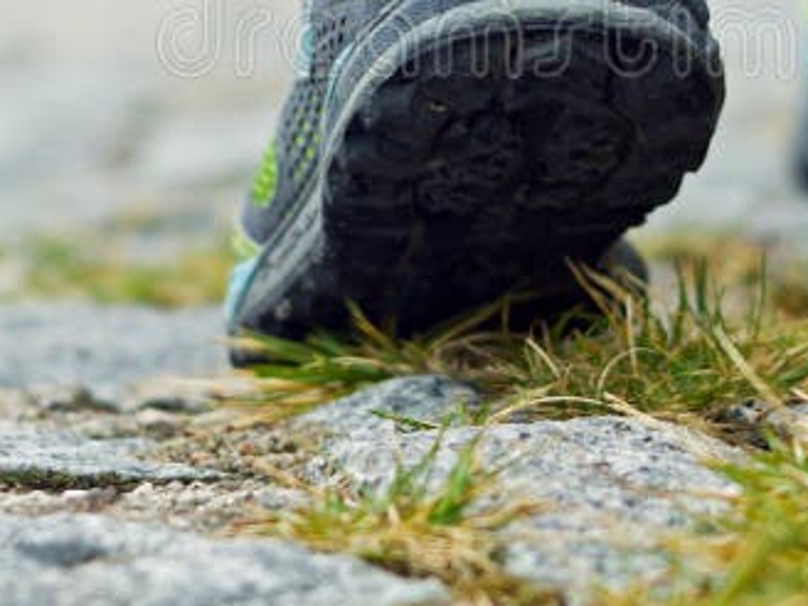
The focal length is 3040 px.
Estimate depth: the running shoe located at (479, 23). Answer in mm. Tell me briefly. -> Approximately 635 millimeters.
